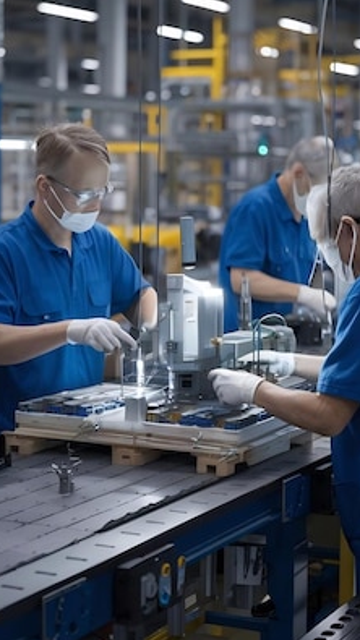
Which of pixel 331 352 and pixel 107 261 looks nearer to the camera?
pixel 331 352

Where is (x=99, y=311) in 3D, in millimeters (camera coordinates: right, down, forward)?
(-241, -25, 3778)

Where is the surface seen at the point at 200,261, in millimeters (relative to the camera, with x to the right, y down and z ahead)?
(155, -447, 9591)

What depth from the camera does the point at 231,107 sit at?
36.5ft

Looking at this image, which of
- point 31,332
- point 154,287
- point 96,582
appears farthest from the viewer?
point 154,287

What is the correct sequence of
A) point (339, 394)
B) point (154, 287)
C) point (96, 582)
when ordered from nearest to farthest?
1. point (96, 582)
2. point (339, 394)
3. point (154, 287)

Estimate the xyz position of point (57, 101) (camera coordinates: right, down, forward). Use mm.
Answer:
(-784, -1401, 8005)

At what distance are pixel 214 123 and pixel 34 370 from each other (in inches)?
358

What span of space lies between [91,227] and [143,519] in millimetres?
1294

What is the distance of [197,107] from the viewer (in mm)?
11294

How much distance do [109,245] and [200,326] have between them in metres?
0.70

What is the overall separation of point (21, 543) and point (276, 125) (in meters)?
10.1

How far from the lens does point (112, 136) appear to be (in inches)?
410

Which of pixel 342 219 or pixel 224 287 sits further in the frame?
pixel 224 287

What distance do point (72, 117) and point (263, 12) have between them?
10.0m

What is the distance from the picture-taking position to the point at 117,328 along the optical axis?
331 centimetres

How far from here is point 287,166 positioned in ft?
16.4

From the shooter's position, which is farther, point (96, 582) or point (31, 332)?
point (31, 332)

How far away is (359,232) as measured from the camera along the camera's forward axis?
2876 millimetres

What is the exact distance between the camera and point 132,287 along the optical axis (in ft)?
13.0

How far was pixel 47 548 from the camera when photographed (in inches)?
93.4

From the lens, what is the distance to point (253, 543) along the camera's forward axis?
319cm

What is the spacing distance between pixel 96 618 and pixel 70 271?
1.49 m
